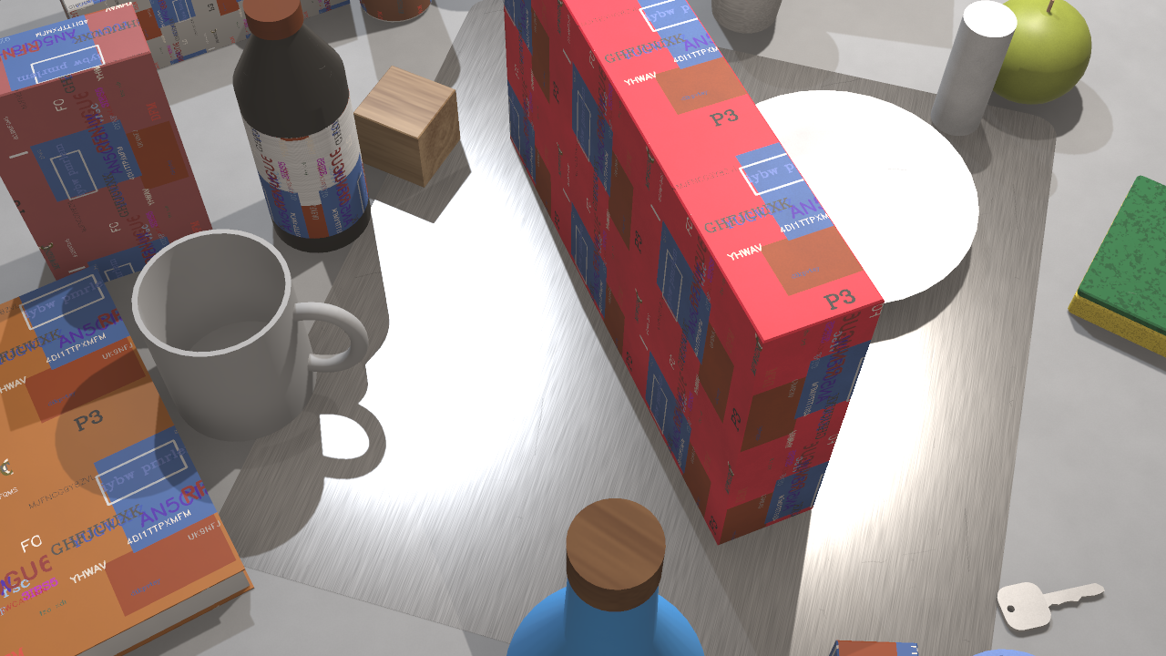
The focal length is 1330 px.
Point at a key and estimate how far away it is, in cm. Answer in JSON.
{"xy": [1037, 603], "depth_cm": 70.6}
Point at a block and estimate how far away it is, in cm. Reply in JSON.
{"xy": [407, 126], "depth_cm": 83.2}
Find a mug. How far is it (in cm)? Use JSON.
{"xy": [223, 312], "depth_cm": 78.8}
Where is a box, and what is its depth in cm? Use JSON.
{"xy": [94, 146], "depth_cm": 73.3}
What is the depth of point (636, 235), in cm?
68.5
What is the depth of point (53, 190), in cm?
74.5
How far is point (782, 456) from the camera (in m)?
0.664
